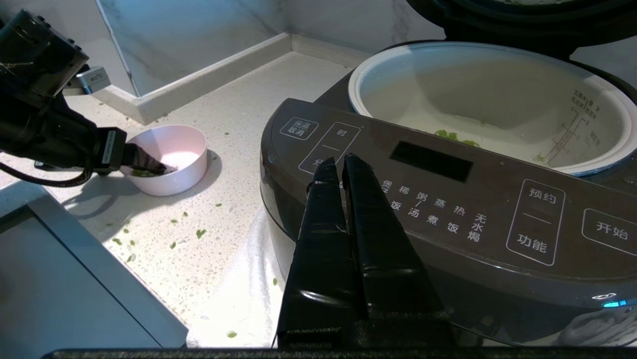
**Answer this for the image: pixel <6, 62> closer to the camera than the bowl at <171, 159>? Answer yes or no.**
yes

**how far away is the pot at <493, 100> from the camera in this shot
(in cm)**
around 38.8 cm

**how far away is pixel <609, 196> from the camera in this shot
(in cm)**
around 15.0 cm

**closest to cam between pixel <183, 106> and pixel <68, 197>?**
pixel <68, 197>

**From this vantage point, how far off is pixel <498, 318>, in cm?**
around 13.8 cm

